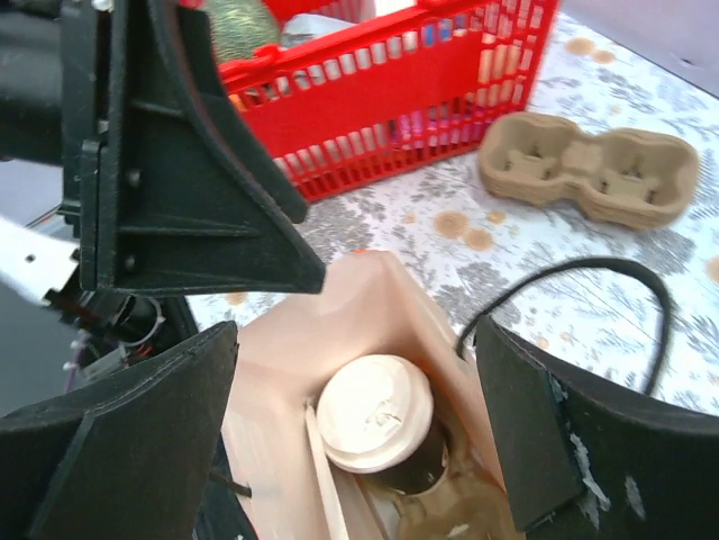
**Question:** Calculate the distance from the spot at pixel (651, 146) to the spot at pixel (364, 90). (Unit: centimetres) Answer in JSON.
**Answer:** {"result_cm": 30.8}

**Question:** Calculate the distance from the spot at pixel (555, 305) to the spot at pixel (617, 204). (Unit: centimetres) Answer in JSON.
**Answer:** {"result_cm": 11.8}

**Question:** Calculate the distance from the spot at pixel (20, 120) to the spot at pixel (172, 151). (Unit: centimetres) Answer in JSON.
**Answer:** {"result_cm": 6.3}

